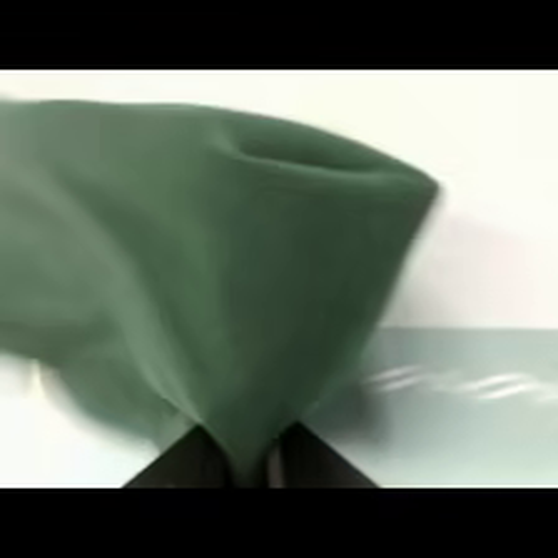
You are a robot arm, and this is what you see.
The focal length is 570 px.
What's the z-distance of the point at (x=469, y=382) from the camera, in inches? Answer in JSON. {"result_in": 7.3}
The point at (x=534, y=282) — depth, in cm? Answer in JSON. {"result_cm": 16.2}
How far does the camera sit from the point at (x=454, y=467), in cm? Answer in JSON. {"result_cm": 20.0}
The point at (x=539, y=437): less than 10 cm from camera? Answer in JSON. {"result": false}
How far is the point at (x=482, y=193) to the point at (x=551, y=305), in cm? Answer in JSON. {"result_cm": 3.7}
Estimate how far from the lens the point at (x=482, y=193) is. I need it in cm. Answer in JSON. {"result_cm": 16.4}
